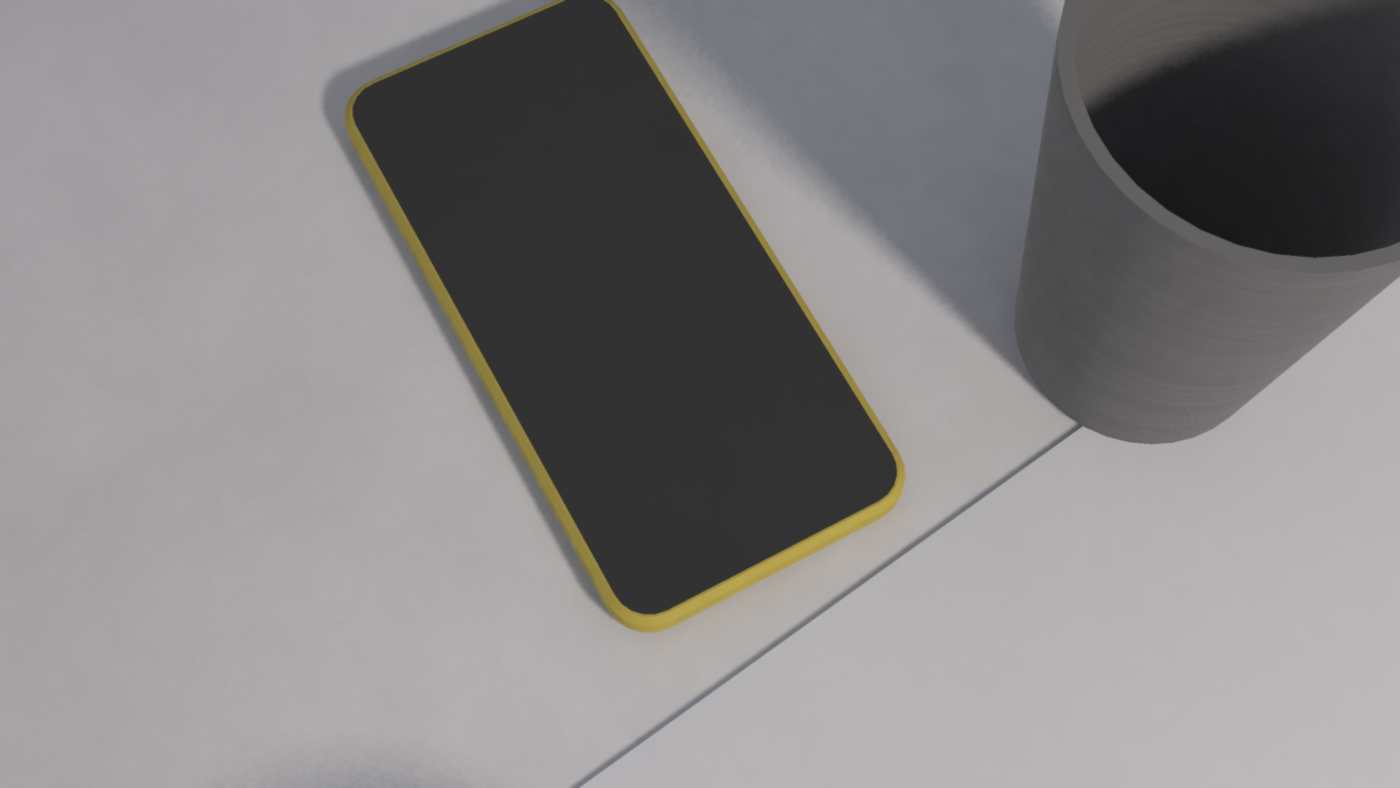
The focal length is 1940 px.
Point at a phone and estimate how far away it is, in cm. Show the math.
Position in the image: (623, 311)
Endpoints: (481, 378), (757, 227)
Size in the image = √((757 - 481)² + (378 - 227)²) = 315 px
Actual size ≈ 7.2 cm
Distance = focal length · actual size / size in the image = 1940 · 7.2 / 315 = 44.3 cm
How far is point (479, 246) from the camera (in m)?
0.441
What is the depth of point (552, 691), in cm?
41.0
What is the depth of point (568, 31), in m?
0.465
